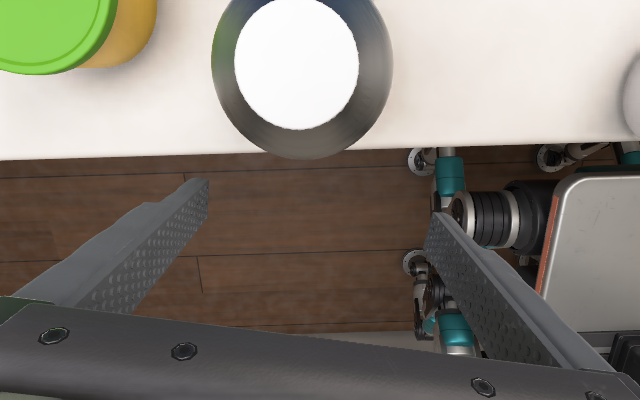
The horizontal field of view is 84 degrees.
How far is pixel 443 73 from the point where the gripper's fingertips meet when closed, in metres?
0.171

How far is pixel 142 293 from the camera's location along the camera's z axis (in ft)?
0.425

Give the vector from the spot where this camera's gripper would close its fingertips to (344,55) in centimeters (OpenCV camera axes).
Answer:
(0.8, -5.6, -9.1)

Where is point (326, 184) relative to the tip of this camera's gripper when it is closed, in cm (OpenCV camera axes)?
(2.0, -5.6, 87.7)

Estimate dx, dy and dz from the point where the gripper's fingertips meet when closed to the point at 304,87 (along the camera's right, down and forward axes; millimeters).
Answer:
(-5, -47, -87)

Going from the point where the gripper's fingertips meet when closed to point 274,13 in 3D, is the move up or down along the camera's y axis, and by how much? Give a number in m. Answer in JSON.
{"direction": "up", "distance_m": 0.068}

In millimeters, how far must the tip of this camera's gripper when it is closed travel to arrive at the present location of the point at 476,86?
186

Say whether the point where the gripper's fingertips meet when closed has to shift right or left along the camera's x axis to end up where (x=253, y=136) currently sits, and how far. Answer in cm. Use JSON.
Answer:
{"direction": "left", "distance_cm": 3.3}

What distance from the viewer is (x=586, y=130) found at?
1.005 feet

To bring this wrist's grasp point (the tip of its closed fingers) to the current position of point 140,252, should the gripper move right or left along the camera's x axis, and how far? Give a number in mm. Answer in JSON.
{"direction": "left", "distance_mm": 62}

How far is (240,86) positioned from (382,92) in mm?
76

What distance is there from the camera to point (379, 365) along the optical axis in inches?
2.82

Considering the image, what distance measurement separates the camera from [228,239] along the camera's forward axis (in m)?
1.141

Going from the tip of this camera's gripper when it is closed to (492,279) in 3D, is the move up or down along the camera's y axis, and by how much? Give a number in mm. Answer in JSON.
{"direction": "down", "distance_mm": 22}

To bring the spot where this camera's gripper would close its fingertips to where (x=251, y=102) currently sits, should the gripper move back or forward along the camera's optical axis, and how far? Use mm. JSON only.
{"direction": "back", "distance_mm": 86}

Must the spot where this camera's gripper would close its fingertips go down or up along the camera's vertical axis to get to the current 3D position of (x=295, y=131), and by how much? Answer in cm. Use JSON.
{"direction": "up", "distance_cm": 4.0}

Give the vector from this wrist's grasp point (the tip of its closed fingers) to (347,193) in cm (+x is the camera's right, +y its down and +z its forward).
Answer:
(8.5, -2.9, 88.7)

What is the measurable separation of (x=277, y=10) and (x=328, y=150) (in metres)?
0.077

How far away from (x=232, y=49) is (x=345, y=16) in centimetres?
5.1

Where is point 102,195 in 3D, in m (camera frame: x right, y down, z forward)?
(-0.665, -0.014, 1.088)
